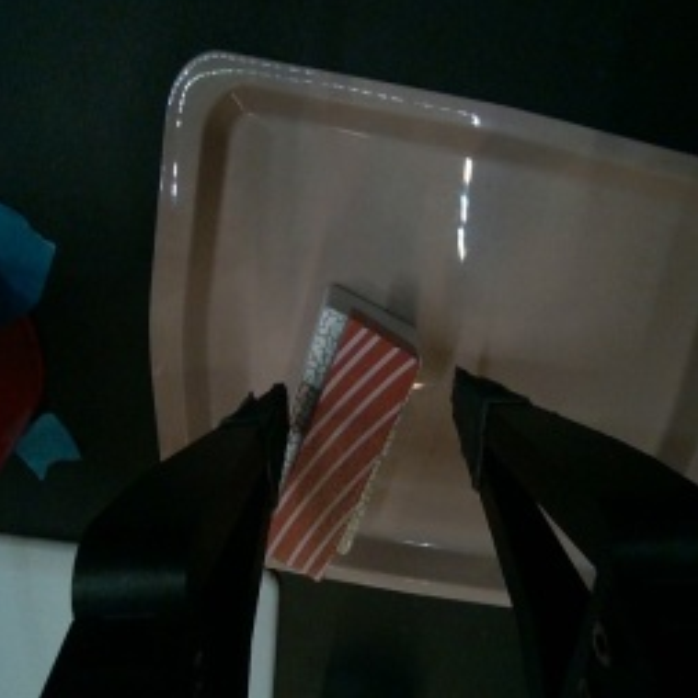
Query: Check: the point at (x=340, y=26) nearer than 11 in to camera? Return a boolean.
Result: True
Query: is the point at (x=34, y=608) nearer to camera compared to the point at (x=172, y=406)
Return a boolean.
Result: False
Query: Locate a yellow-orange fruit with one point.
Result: Not found.
